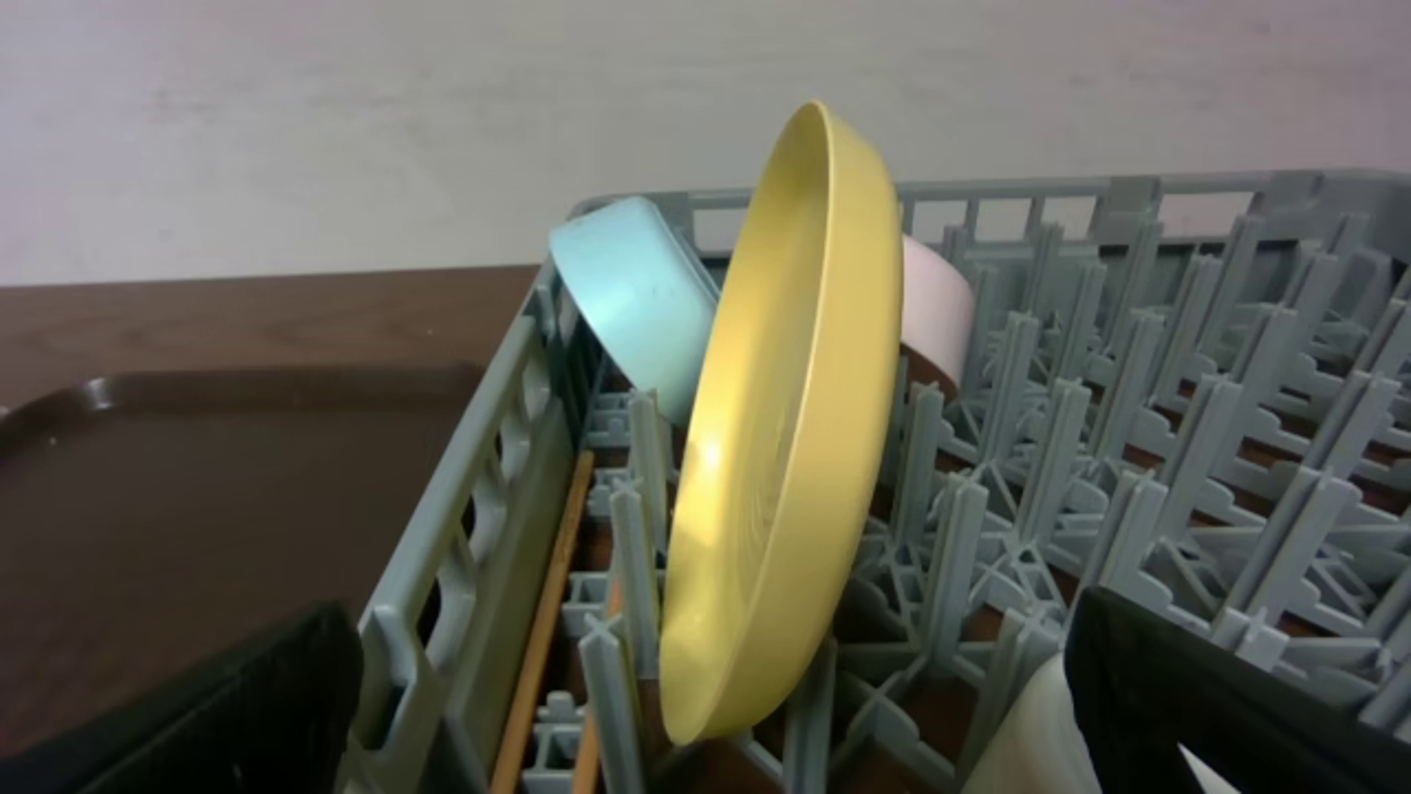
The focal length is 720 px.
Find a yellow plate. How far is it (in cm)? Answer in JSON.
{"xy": [830, 316], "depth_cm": 13.8}
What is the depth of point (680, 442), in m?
0.363
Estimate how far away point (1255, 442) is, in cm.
36.2
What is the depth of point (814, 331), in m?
0.137
